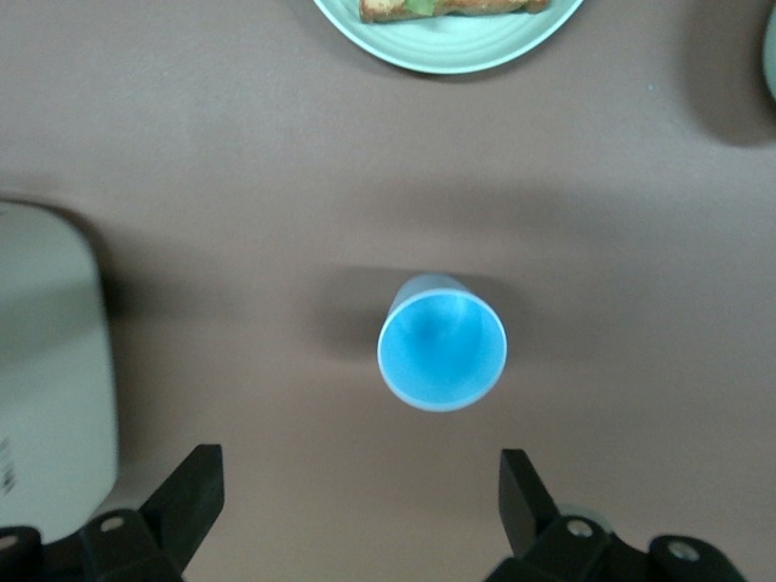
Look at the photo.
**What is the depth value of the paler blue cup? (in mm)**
360mm

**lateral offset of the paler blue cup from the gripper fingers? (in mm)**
right by 49mm

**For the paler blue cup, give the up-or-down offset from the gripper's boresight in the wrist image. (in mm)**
up by 12mm

